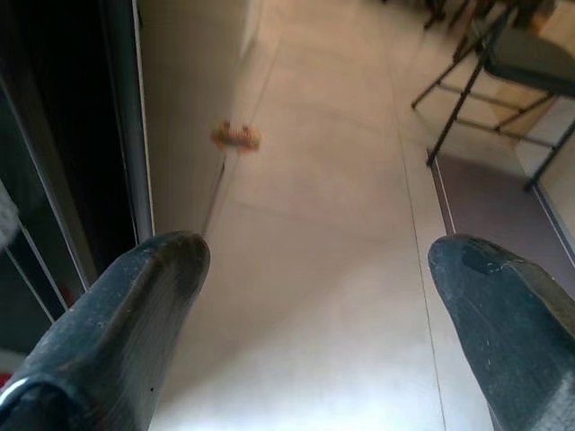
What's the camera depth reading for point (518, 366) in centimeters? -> 6.7
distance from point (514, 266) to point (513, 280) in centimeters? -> 0.4
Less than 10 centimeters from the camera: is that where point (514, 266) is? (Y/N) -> Y
